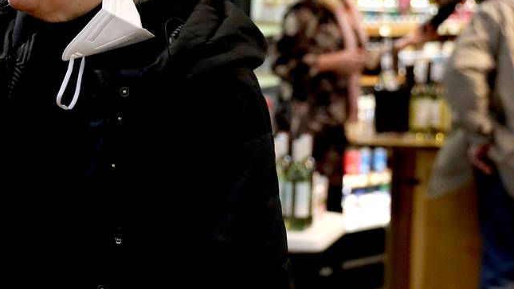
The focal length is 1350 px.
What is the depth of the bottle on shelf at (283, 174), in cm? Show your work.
Endpoints: (281, 131), (286, 218)
True span ≈ 36.9 cm
Span in pixels = √((286 - 281)² + (218 - 131)²) = 87 px
Distance = focal length · true span / span in pixels = 1350 · 36.9 / 87 = 572.6 cm
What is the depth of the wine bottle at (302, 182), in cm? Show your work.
Endpoints: (301, 135), (301, 230)
True span ≈ 39.1 cm
Span in pixels = 230 - 135 = 95 px
Distance = focal length · true span / span in pixels = 1350 · 39.1 / 95 = 555.6 cm
